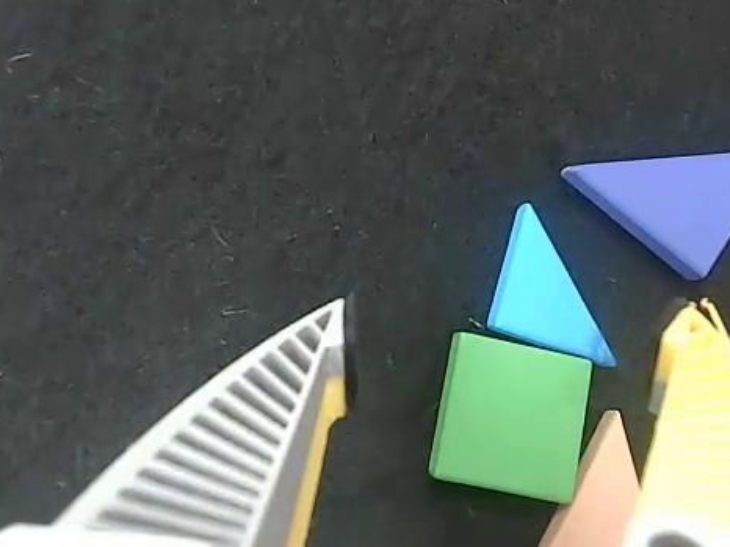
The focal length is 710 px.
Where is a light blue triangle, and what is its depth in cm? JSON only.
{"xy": [541, 290], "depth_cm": 18.2}
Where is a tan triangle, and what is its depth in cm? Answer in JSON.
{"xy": [586, 502], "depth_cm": 17.3}
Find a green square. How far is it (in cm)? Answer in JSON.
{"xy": [511, 412], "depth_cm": 17.3}
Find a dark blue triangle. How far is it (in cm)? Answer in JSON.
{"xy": [679, 204], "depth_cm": 19.5}
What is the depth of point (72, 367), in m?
0.17
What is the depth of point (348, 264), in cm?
18.2
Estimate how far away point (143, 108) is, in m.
0.18
